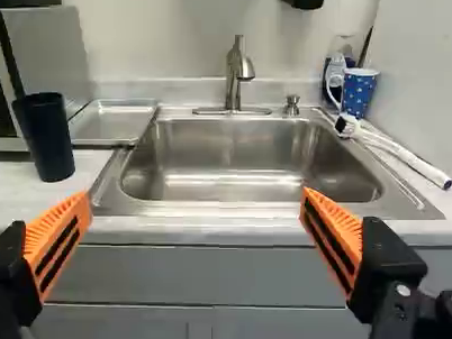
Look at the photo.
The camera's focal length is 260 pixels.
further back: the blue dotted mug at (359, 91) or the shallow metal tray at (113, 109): the shallow metal tray
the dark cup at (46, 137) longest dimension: 0.174 m
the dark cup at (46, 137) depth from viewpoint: 0.475 m
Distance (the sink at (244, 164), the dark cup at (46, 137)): 0.559 m
